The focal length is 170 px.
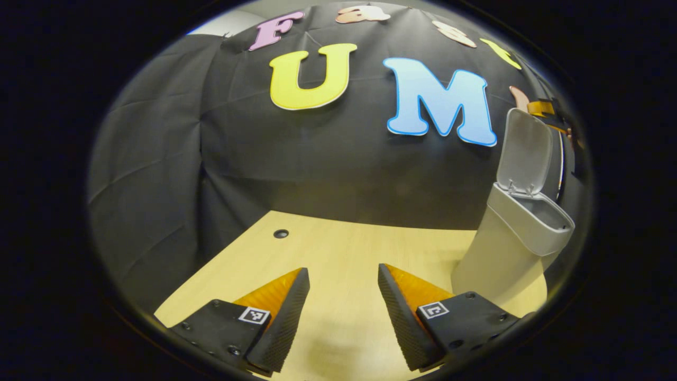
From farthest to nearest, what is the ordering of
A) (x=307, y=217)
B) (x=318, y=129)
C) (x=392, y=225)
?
(x=307, y=217), (x=392, y=225), (x=318, y=129)

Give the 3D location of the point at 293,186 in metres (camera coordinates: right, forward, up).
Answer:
(-0.194, 0.694, 0.029)

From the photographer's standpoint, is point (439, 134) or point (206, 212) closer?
point (439, 134)

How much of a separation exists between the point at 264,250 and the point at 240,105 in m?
0.74

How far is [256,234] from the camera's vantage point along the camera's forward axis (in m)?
0.64

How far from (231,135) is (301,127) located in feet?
1.33

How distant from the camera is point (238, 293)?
1.121 ft

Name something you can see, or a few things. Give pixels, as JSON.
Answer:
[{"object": "garbage bin", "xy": [497, 254]}]

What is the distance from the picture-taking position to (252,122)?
61.6 centimetres

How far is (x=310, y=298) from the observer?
36.9cm

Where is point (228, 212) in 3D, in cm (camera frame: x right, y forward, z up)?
(-69.2, 88.3, -14.5)

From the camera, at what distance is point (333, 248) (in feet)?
1.92

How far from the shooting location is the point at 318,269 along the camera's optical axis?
48.5 centimetres

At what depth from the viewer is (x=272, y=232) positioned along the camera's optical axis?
67.2 centimetres

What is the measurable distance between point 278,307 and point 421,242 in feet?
2.16

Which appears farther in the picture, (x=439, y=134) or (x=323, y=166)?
(x=323, y=166)

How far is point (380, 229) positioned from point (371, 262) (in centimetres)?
21.5

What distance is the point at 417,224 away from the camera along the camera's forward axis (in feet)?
2.04
